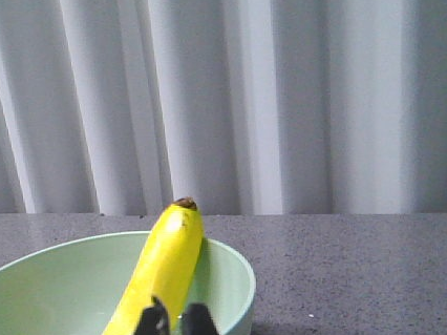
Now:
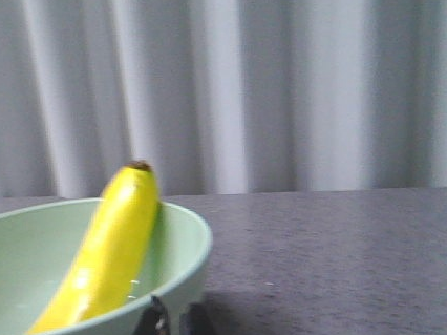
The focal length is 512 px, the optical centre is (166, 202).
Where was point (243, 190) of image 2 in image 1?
[282, 211]
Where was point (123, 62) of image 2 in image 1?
[163, 84]
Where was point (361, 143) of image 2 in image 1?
[403, 167]
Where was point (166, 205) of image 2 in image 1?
[211, 242]
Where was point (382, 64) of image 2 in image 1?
[425, 89]
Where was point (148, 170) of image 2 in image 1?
[193, 208]
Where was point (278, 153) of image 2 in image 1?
[317, 175]
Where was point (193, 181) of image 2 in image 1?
[230, 199]
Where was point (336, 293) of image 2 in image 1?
[379, 329]
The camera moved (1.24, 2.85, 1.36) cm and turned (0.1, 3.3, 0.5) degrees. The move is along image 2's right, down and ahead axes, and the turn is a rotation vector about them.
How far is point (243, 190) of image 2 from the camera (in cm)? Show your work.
Same point in image 1: (282, 211)
Lens distortion: small
Corrected for the turn = (282, 211) rotated by (-0.1, -3.3, -0.5) degrees = (251, 211)
Disparity in y = 211 − 190 = 21 px
Pixels from centre = 211 − 202 = 9 px
Depth = (focal length × move down − pixels from centre × move ahead) ÷ disparity = (512 × 2.85 − 9 × 1.36) ÷ 21 = (1459.2 − 12.24) ÷ 21 = 1446.96 ÷ 21 = 68.9 cm
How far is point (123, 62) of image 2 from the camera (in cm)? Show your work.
Same point in image 1: (163, 84)
Lens distortion: small
Corrected for the turn = (163, 84) rotated by (-0.1, -3.3, -0.5) degrees = (132, 85)
Disparity in y = 85 − 62 = 23 px
Pixels from centre = 85 − 202 = -117 px
Depth = (focal length × move down − pixels from centre × move ahead) ÷ disparity = (512 × 2.85 − (-117) × 1.36) ÷ 23 = (1459.2 − (-159.12)) ÷ 23 = 1618.32 ÷ 23 = 70.4 cm
